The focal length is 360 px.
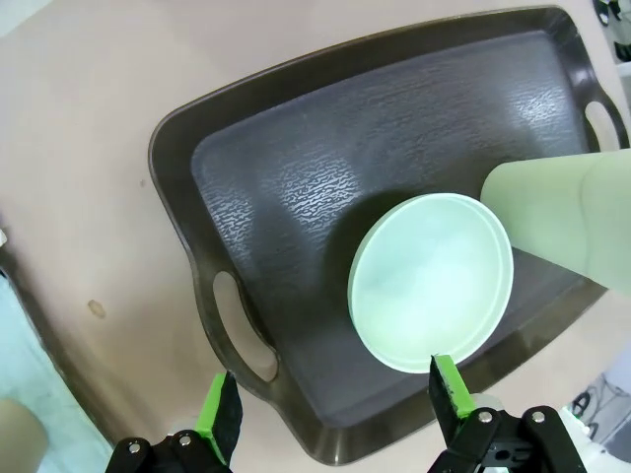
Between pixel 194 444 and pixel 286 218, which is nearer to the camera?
pixel 194 444

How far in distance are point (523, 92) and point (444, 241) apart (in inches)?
7.23

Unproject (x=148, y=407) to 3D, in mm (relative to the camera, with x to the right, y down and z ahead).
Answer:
(-118, 120, 225)

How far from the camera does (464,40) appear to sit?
9.43 inches

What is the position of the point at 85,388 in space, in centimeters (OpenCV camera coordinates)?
(-16.1, 10.4, 20.8)

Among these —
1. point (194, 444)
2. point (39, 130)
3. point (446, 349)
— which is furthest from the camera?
point (446, 349)

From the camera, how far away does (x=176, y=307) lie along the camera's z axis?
0.723 feet

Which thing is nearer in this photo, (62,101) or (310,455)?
(62,101)

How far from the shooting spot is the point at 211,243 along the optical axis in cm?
21.8

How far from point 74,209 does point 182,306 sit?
0.313 feet

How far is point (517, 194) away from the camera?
22.0cm

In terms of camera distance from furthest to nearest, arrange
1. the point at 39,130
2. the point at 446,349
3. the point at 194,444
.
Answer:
the point at 446,349, the point at 39,130, the point at 194,444

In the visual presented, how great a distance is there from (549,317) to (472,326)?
0.514 feet

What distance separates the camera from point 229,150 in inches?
8.38

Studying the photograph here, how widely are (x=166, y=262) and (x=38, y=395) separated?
142mm

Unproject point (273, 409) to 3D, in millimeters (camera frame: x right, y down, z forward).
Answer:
(-27, 125, 250)

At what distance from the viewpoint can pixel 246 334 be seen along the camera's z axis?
23.6cm

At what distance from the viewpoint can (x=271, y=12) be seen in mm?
203

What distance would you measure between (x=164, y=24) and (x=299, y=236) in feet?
0.553

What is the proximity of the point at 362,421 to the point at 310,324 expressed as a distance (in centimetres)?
10.3

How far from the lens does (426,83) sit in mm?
242

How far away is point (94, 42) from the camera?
0.174 meters

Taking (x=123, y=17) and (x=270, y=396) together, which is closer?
(x=123, y=17)
